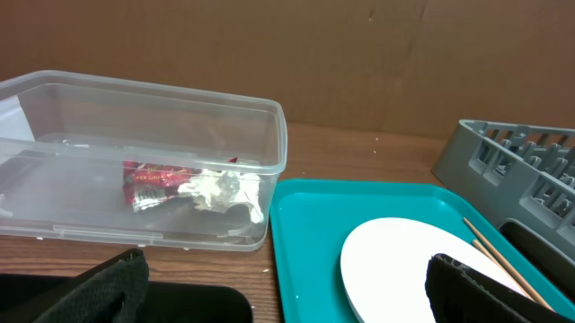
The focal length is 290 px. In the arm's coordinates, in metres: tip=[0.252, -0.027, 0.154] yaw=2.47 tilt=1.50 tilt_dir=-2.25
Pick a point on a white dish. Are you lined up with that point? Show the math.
White dish: at (392, 245)
Going straight down, the gripper lands: below the image
Error right in the image: about 0.148 m
Error up in the image: about 0.176 m
Image right, in the arm's axes = (cos(yaw), sin(yaw)) = (cos(2.47), sin(2.47)) = (-0.783, 0.622)
Image up, in the arm's axes = (-sin(yaw), cos(yaw)) = (-0.622, -0.783)
Move = error right * image right + error up * image up = 0.148 * (-0.783, 0.622) + 0.176 * (-0.622, -0.783) = (-0.225, -0.046) m
New position = tip + move = (0.252, -0.027) + (-0.225, -0.046) = (0.027, -0.073) m
Distance to move = sqrt((-0.225)^2 + (-0.046)^2) = 0.230 m
Lined up (within 0.02 m)? 0.230 >= 0.02, so no
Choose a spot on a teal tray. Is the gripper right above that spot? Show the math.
Teal tray: at (320, 207)
Going straight down, the gripper lands: below the image
Error right in the image: about 0.071 m
Error up in the image: about 0.240 m
Image right, in the arm's axes = (cos(yaw), sin(yaw)) = (cos(2.47), sin(2.47)) = (-0.783, 0.622)
Image up, in the arm's axes = (-sin(yaw), cos(yaw)) = (-0.622, -0.783)
Move = error right * image right + error up * image up = 0.071 * (-0.783, 0.622) + 0.240 * (-0.622, -0.783) = (-0.205, -0.144) m
New position = tip + move = (0.252, -0.027) + (-0.205, -0.144) = (0.047, -0.171) m
Distance to move = sqrt((-0.205)^2 + (-0.144)^2) = 0.251 m
Lined up (within 0.02 m)? 0.251 >= 0.02, so no
